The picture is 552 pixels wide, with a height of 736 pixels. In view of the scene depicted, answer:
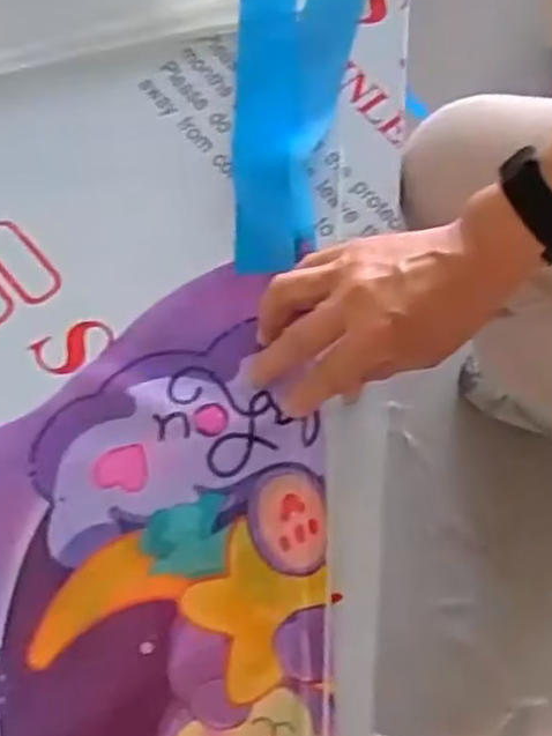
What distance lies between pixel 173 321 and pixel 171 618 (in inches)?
7.04

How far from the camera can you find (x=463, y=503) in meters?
0.937

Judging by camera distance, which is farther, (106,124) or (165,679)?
(106,124)

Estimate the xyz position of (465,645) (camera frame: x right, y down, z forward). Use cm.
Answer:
(20.0, 29.1, 89.6)

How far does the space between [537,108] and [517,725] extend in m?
0.612

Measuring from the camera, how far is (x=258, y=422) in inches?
20.83

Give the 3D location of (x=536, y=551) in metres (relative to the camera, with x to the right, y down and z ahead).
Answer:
(0.286, 0.201, 0.925)

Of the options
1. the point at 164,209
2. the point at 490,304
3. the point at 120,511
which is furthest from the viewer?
the point at 164,209

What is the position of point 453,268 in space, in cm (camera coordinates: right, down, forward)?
(9.6, -5.4, 46.0)

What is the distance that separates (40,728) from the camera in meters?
0.491

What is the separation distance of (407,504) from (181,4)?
55.5 cm

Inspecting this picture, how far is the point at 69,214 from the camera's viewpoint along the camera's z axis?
58.3 cm

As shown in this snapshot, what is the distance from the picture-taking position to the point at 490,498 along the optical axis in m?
0.938

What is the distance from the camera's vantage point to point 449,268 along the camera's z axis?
46.0 cm

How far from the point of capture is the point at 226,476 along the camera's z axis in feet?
1.702

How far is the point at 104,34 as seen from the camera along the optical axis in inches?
24.03

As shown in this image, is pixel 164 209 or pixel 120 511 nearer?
pixel 120 511

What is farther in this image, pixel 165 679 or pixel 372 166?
pixel 372 166

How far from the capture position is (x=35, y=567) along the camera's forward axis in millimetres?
519

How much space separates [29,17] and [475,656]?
716 mm

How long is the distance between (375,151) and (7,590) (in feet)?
1.157

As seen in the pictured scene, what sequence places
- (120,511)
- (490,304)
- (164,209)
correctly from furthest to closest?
1. (164,209)
2. (120,511)
3. (490,304)
